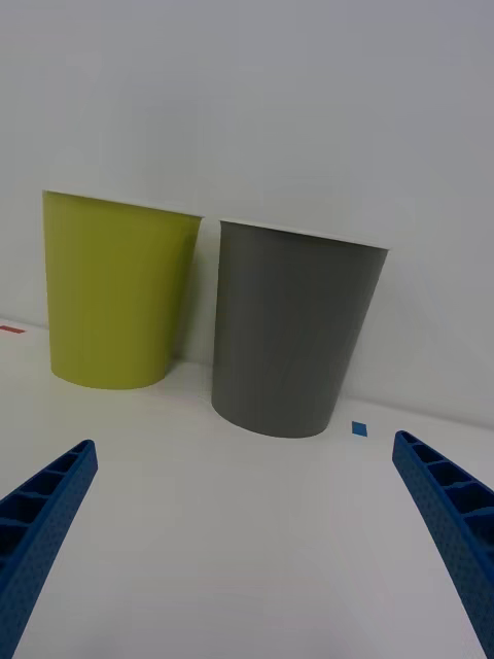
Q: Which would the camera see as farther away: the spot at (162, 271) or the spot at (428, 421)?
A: spot at (428, 421)
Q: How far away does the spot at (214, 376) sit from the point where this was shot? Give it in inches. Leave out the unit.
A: 20.1
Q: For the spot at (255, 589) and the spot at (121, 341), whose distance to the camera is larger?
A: spot at (121, 341)
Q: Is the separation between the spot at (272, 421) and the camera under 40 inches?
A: Yes.
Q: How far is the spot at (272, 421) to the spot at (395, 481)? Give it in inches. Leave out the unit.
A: 5.6
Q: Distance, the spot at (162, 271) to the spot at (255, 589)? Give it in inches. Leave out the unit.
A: 13.5
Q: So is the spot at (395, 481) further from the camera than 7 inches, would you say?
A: Yes.
